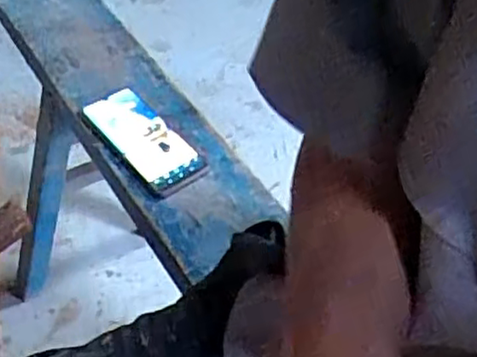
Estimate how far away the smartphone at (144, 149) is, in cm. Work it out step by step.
Edges: (103, 98), (185, 184)
Physical size across the view ≈ 14.6 cm
Apparent size = √((185 - 103)² + (184 - 98)²) = 119 px
Focal length ≈ 670 px
Distance = focal length · physical size / apparent size = 670 · 14.6 / 119 = 82.2 cm
